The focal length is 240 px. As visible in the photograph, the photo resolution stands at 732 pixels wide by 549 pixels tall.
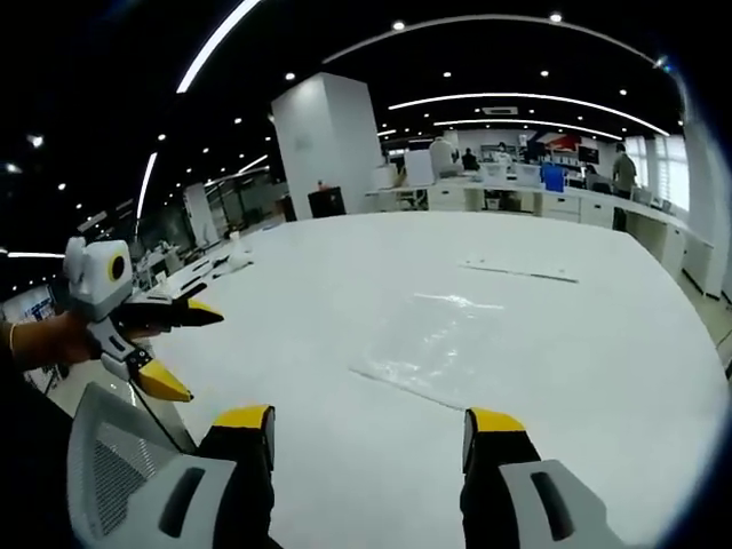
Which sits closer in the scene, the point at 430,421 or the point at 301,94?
the point at 430,421

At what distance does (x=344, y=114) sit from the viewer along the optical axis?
2.192 metres

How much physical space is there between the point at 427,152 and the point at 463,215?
1.487m

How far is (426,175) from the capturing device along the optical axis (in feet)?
7.057

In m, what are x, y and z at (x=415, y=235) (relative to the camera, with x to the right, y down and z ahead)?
(0.165, -0.195, 0.801)

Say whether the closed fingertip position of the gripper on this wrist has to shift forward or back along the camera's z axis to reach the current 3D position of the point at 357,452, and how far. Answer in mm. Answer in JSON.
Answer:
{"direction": "forward", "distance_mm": 75}

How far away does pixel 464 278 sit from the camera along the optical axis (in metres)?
0.473

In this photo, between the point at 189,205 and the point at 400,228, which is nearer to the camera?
the point at 400,228

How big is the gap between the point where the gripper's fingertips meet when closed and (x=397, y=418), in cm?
13.4

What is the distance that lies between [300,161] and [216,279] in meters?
2.350

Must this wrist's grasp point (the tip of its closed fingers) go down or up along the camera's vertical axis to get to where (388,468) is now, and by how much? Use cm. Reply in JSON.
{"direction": "down", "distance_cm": 11.0}

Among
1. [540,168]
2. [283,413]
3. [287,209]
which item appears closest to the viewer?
[283,413]

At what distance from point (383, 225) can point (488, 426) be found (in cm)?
95.9

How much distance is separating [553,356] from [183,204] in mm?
6558

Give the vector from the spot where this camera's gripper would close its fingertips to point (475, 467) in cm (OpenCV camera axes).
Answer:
(2.6, 0.5, -6.7)

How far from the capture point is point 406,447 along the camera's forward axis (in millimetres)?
199

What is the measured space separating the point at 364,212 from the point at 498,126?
5.161 metres

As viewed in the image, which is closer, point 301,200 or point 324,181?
point 324,181

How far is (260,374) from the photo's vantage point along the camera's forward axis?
12.76 inches

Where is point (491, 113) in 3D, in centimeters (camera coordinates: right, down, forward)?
(280.4, -404.3, 381.4)

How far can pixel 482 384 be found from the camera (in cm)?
24.5

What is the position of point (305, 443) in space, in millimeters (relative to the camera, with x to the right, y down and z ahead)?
(-66, 163, 217)

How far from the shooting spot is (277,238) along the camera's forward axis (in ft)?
3.898

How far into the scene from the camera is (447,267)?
0.537 m

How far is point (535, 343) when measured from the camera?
10.81 inches

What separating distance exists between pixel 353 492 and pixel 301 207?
3.162 meters

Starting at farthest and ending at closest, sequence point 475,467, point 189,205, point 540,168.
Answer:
1. point 189,205
2. point 540,168
3. point 475,467
